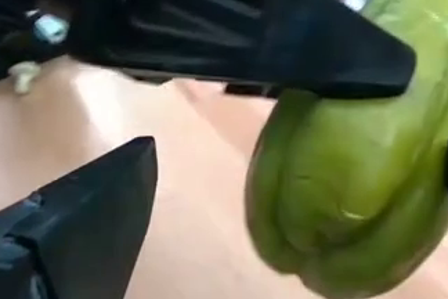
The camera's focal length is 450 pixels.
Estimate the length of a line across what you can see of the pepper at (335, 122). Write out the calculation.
Physical span ~ 4.5 cm
Opposite edges: (274, 107), (445, 149)
Span in pixels = sqrt((445 - 274)**2 + (149 - 107)**2) = 176 px
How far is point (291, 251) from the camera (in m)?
0.12
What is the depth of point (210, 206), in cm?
41.7
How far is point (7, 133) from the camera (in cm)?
48.2
